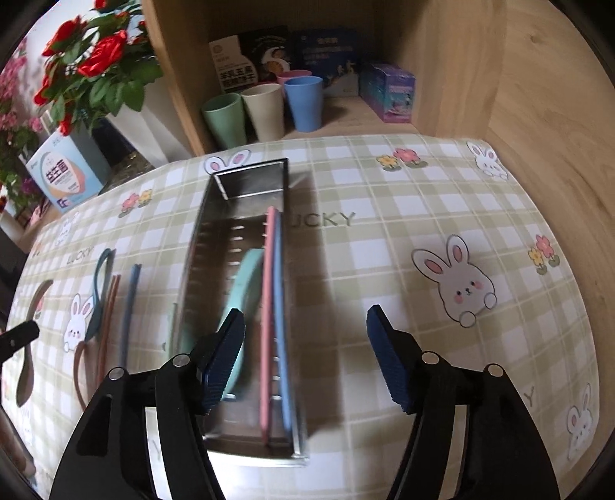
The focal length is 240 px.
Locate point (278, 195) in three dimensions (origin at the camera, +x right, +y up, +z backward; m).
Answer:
(-0.030, 0.072, -0.283)

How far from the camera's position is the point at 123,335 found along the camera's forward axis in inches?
7.68

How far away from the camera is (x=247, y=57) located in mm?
366

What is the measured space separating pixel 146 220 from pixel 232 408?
0.284 meters

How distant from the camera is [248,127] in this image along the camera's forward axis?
15.64 inches

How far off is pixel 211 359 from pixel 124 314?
22.1 cm

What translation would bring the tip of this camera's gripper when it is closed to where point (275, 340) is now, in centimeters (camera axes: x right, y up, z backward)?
(-2.4, -3.4, -5.8)

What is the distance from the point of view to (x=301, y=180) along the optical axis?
0.295 m

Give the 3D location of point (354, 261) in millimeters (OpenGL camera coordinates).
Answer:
(47, -6, -219)

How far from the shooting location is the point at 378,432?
5.21 inches

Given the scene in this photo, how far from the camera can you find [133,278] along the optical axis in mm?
234

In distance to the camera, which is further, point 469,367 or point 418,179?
point 418,179

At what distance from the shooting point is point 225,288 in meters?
0.218

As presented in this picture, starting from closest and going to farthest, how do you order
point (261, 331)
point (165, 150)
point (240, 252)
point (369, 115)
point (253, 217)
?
point (261, 331)
point (240, 252)
point (253, 217)
point (165, 150)
point (369, 115)

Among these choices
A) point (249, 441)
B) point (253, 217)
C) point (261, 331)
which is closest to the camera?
point (249, 441)

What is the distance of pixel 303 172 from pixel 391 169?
0.122 metres

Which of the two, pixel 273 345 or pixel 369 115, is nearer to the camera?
pixel 273 345

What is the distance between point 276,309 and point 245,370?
0.059 m

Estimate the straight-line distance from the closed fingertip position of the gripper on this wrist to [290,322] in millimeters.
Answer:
26

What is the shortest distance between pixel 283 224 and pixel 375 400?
6.32 inches

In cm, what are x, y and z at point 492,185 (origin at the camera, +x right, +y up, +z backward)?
(28.9, 10.7, -26.6)

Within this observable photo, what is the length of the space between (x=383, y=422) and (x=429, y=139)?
16.26 inches

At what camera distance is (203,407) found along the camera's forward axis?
0.060 meters

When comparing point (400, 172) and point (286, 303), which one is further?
point (400, 172)

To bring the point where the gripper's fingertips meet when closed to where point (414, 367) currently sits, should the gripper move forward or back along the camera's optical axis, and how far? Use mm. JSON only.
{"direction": "back", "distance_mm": 62}

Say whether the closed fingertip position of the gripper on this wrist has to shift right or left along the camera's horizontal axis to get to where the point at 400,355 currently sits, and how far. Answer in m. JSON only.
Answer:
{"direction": "right", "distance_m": 0.033}

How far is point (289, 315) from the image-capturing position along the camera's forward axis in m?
0.155
